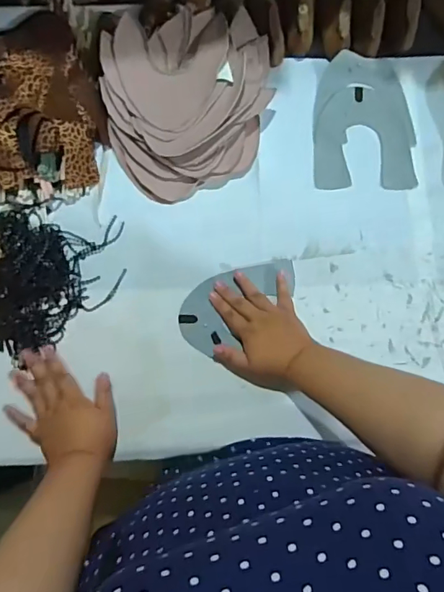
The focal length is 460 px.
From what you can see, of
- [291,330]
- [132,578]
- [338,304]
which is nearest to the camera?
[132,578]

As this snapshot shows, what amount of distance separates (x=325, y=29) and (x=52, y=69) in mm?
413

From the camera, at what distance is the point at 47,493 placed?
487 mm

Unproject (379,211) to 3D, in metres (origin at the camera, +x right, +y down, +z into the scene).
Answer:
(0.231, -0.124, 0.681)

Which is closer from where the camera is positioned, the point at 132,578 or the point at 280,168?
the point at 132,578

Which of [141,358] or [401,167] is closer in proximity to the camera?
[141,358]

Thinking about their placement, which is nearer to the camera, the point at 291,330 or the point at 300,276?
the point at 291,330

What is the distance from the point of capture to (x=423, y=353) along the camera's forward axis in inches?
25.31

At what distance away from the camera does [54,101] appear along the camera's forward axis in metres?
0.625

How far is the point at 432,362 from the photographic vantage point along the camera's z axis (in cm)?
63.9

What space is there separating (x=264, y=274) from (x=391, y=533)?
1.386 feet

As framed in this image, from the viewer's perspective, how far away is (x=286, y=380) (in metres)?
0.588

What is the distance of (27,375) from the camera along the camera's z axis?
611 millimetres

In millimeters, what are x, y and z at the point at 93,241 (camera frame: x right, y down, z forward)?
(-185, -78, 671)

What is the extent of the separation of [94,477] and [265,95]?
1.834ft

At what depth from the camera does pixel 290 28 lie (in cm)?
72.0

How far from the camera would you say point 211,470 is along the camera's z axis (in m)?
0.476

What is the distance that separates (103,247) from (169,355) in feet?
0.613

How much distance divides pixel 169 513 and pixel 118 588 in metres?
0.147

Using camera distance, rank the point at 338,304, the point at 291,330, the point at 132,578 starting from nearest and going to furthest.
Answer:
the point at 132,578 < the point at 291,330 < the point at 338,304

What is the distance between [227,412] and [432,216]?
41.2cm

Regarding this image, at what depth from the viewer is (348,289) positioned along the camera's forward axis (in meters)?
0.664

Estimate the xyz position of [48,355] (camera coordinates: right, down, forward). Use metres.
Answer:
(-0.231, 0.079, 0.620)
